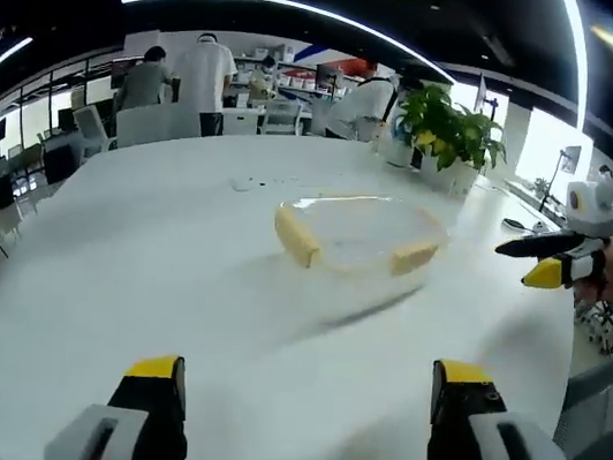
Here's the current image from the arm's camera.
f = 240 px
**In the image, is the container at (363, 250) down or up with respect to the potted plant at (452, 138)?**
down

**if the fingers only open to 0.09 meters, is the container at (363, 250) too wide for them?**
yes

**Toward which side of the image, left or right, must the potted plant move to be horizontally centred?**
left

